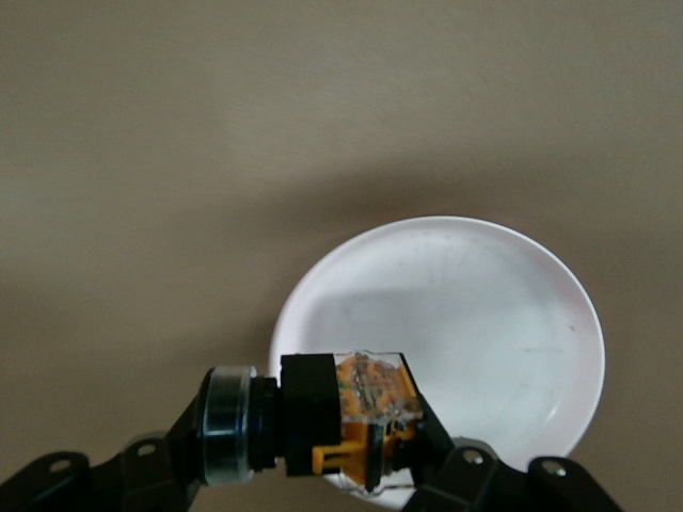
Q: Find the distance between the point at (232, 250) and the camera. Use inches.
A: 9.5 inches from the camera.
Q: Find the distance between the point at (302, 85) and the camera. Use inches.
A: 8.4 inches from the camera.
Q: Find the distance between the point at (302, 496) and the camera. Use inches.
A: 11.1 inches from the camera.
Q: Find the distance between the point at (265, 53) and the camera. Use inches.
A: 8.3 inches from the camera.
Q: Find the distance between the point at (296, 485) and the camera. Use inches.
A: 11.1 inches from the camera.
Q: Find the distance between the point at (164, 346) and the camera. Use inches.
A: 10.2 inches from the camera.
